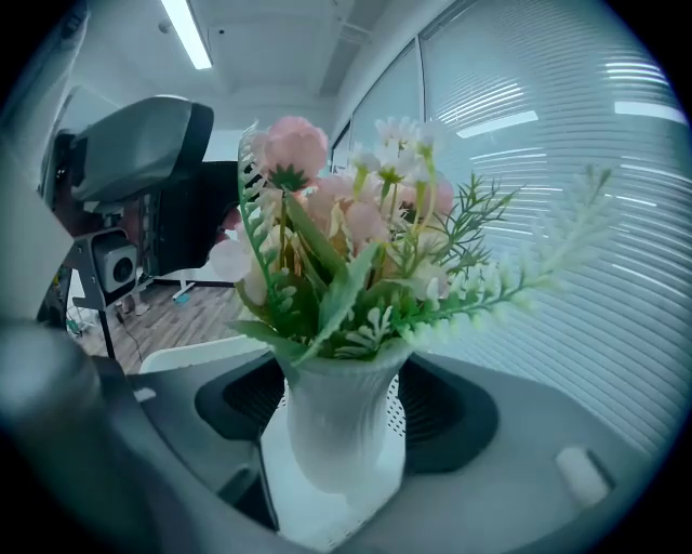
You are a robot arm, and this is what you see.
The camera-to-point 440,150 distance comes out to 533 millimetres.
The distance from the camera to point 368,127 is 1096 millimetres.
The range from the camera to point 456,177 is 490 millimetres.
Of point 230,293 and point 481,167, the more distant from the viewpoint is point 230,293.
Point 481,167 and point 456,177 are 106 millimetres apart.
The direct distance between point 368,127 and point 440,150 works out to 938 millimetres.
